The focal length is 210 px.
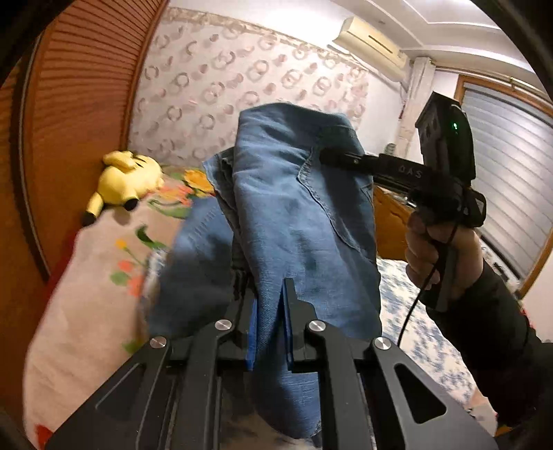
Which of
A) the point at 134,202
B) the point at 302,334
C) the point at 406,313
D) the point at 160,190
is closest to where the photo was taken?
the point at 302,334

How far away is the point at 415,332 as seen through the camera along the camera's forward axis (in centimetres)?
34.9

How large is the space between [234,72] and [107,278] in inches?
71.50

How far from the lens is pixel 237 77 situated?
1481mm

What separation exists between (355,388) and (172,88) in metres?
2.05

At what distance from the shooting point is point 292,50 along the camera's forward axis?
4.603ft

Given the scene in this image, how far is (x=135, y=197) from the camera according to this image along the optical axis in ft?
2.04

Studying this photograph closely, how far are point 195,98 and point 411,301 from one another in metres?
1.99

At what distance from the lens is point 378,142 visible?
6.814ft

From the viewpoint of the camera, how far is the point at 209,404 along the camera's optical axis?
1.61 inches

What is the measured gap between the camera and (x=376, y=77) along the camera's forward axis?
1.62m

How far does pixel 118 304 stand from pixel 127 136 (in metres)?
0.83

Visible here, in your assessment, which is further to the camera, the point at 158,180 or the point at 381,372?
the point at 158,180

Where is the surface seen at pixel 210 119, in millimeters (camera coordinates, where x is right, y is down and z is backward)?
(-531, -1000, -1650)

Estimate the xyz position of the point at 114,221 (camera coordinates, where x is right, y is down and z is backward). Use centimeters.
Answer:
(-54.9, -4.2, -60.4)

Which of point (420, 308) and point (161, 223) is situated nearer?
point (420, 308)

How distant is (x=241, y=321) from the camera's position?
0.251 feet

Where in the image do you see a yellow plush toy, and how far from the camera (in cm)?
(124, 180), 64.9 cm

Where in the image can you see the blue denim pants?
(297, 214)
